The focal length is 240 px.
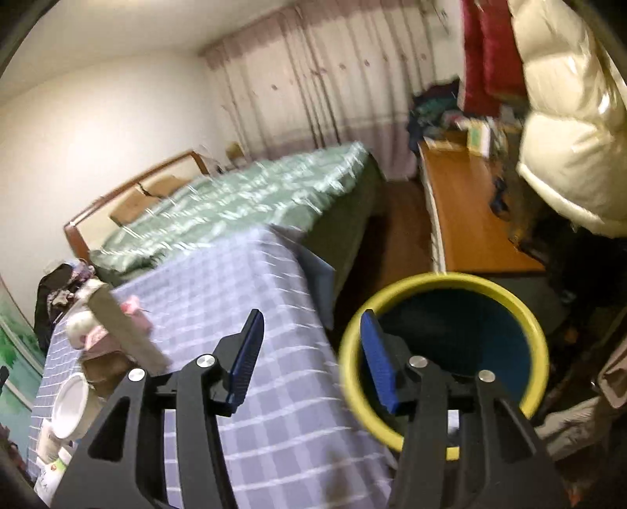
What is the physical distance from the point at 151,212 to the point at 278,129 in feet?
6.26

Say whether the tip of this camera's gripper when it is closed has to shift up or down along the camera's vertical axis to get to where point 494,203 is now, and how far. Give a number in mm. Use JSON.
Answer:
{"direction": "up", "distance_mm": 203}

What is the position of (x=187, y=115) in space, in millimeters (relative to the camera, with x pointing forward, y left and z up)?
(2501, 1655, 1879)

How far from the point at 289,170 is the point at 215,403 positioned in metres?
1.77

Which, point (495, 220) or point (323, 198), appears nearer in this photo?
point (495, 220)

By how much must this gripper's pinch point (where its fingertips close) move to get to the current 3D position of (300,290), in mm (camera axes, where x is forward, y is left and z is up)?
(170, 14, -6)

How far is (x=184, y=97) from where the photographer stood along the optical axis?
7.860ft

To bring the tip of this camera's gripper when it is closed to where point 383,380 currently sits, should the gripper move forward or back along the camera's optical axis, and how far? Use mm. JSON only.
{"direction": "back", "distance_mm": 55}

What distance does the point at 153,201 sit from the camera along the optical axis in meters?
1.97

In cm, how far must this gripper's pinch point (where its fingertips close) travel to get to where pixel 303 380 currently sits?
8.1

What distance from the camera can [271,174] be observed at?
1.72 m

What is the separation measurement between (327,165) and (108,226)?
2124mm

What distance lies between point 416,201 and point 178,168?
8.874ft

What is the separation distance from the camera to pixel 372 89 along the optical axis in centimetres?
215.7

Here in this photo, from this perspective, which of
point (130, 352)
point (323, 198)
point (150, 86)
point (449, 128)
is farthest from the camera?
point (150, 86)

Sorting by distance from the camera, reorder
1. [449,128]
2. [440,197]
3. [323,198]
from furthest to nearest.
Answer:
[449,128] → [323,198] → [440,197]

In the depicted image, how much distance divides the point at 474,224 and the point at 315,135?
8.491 ft

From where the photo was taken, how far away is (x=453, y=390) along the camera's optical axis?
2.39 inches

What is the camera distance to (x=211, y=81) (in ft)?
8.59

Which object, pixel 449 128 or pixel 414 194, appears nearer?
pixel 449 128

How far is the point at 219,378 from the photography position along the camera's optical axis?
70 millimetres

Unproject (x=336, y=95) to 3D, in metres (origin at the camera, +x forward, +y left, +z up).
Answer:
(2.335, -0.289, 1.869)

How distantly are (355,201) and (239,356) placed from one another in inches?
53.70

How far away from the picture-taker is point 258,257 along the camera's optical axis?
13.11 inches

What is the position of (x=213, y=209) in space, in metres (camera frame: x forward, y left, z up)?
(1.374, 0.598, 0.286)

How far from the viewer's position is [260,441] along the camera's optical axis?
13.8 centimetres

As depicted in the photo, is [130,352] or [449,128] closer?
[130,352]
